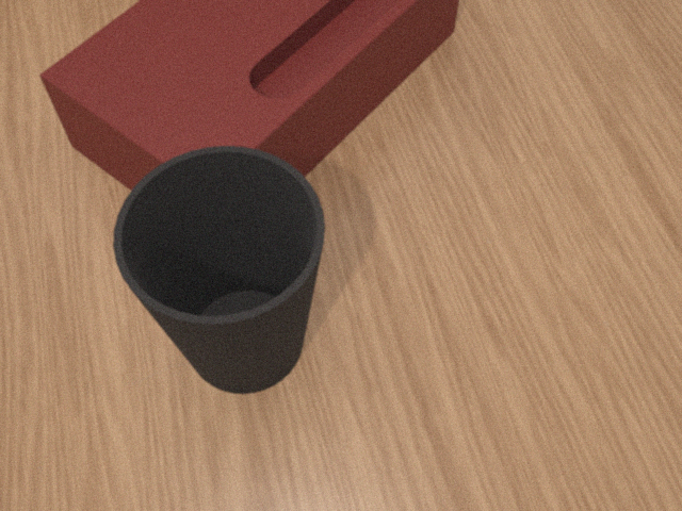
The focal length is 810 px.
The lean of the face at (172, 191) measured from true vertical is 7 degrees.
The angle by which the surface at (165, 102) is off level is 0 degrees.
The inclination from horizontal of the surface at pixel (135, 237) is 83 degrees.
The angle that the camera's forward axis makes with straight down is 31 degrees.
